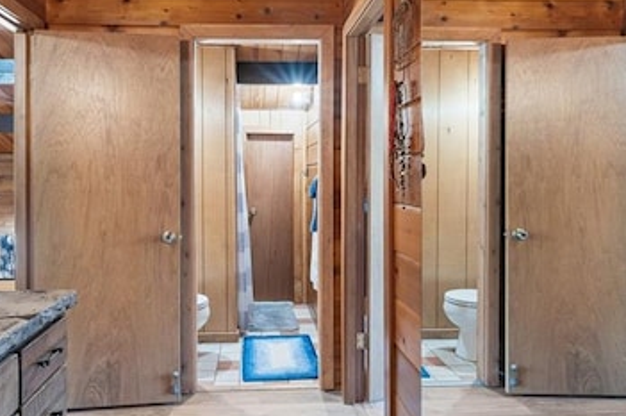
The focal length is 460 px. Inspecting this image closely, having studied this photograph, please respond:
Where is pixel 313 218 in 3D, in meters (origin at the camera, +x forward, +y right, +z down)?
(4.33, -0.02, 0.09)

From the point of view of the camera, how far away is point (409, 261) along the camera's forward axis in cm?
163

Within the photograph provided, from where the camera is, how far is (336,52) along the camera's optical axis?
2.65m

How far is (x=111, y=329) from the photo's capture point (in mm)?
2468

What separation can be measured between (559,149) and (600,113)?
0.14m

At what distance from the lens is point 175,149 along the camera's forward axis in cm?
248

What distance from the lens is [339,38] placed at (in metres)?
2.65

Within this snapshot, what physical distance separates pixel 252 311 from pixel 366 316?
2.04 metres

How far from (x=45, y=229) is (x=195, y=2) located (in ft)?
4.95

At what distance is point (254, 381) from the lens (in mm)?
2899

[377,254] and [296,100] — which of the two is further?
[296,100]

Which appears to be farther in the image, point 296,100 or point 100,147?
point 296,100

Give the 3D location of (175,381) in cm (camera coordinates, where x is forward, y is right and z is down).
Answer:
(254, -77, 95)

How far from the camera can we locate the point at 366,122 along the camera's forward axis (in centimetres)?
257

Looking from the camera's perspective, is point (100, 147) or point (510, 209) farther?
point (100, 147)

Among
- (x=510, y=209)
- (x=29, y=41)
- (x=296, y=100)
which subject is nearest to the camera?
(x=510, y=209)

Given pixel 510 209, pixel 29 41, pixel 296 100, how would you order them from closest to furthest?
pixel 510 209 → pixel 29 41 → pixel 296 100

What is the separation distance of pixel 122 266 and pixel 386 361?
4.86ft

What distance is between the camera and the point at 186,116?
2.57 meters

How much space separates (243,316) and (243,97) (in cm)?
223

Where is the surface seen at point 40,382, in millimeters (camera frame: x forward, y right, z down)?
(1302, -801, 508)

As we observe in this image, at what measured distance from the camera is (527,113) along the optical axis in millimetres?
1080

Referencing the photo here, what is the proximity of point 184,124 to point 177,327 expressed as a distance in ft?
3.77
